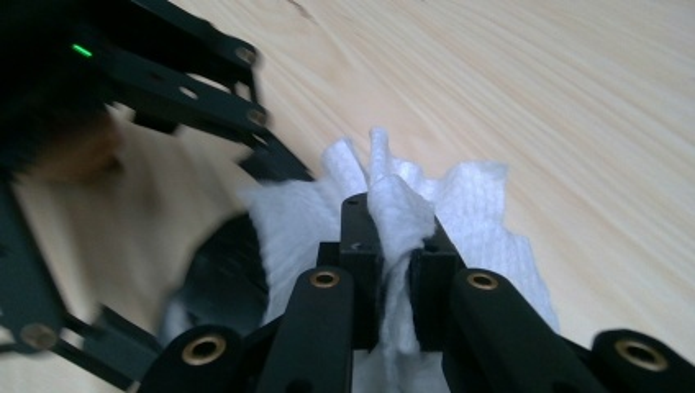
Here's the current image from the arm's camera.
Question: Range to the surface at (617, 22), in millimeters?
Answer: 249 millimeters

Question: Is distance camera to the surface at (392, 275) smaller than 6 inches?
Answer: Yes

